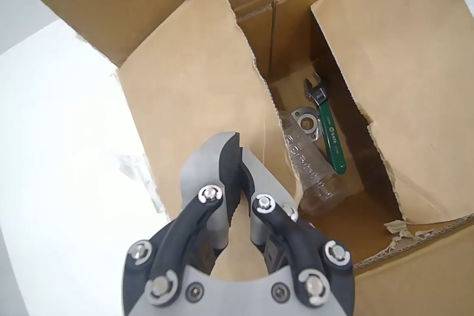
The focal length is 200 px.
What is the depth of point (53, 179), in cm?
36.1
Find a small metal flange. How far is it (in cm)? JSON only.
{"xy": [308, 122], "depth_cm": 31.6}
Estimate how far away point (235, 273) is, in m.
0.152
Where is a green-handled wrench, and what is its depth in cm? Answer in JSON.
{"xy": [329, 136], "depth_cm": 30.3}
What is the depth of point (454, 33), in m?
0.146
